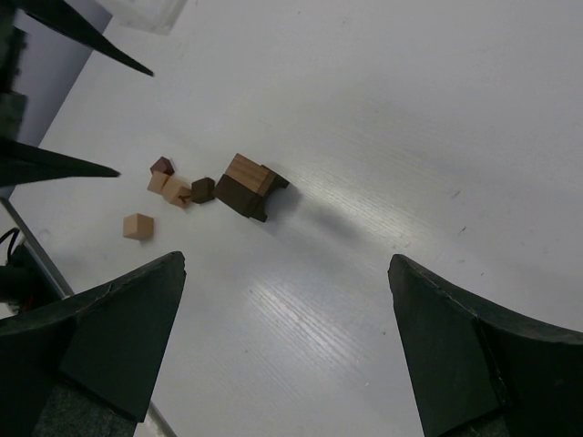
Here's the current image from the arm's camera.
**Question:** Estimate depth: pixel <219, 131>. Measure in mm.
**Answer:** 518

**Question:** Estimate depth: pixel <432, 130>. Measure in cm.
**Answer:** 37.1

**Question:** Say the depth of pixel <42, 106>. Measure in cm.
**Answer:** 77.7

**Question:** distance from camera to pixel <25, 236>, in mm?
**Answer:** 688

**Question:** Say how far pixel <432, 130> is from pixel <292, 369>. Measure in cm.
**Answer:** 28.9

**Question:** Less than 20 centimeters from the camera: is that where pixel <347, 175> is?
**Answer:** no

